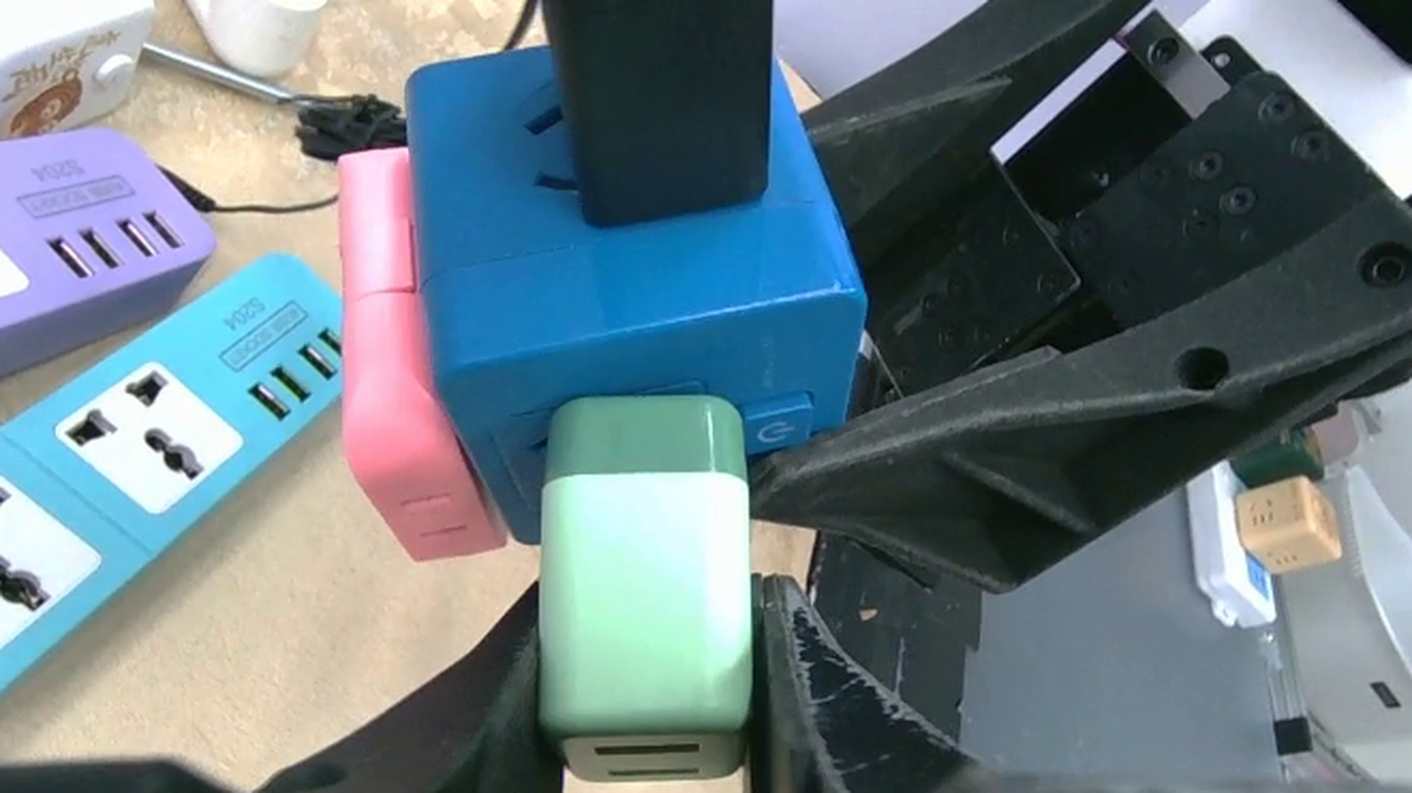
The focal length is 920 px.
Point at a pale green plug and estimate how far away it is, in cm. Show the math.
Location: (645, 580)
Edge pixels: (646, 396), (646, 781)
Size in pixels = 781 − 396 = 385 px
Physical size ≈ 5.2 cm
Depth = focal length × physical size / size in pixels = 920 × 5.2 / 385 = 12.4 cm
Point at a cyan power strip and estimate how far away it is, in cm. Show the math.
Location: (82, 494)
Edge pixels: (25, 411), (132, 578)
Size in pixels = √((132 − 25)² + (578 − 411)²) = 198 px
Physical size ≈ 5.1 cm
Depth = focal length × physical size / size in pixels = 920 × 5.1 / 198 = 23.7 cm
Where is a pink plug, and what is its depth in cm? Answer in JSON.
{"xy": [390, 364], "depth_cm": 12.7}
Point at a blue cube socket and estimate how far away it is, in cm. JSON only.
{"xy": [638, 323], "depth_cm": 11.7}
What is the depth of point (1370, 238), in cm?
15.2
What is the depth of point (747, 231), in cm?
12.4
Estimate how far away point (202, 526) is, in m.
0.278
